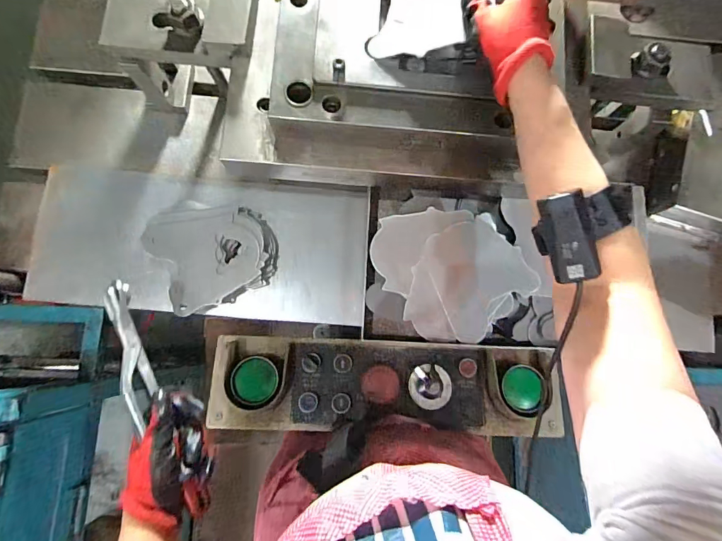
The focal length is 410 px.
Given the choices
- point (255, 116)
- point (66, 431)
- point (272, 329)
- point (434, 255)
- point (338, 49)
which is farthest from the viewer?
point (272, 329)

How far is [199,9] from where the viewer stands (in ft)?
1.580

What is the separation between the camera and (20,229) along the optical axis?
2.040ft

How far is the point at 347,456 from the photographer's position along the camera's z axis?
0.450 metres

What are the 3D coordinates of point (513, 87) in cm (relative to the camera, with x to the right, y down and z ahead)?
(13.6, -16.4, 36.0)

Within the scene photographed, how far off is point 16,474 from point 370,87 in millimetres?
706

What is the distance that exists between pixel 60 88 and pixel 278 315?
47.3cm

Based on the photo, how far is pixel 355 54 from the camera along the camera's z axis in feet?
1.426

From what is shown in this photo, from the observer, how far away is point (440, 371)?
0.661m

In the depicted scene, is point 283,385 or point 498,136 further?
point 283,385

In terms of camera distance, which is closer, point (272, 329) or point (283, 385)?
point (283, 385)

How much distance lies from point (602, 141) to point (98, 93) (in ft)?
2.619

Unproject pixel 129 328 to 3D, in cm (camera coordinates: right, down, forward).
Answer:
(-25.2, 6.3, 45.6)

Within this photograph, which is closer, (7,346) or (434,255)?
(434,255)

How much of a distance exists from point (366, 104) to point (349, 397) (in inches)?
17.01

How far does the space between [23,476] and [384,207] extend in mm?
651

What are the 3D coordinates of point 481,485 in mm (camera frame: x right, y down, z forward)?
(87, 154, 295)

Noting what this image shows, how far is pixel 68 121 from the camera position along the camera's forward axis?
62.7 cm

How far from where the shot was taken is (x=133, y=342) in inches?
17.92

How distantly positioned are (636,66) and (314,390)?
24.91 inches

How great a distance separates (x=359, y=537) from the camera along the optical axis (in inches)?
10.84

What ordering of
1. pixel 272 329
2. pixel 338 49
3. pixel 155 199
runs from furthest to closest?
pixel 272 329, pixel 155 199, pixel 338 49

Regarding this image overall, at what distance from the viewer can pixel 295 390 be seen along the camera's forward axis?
2.154ft
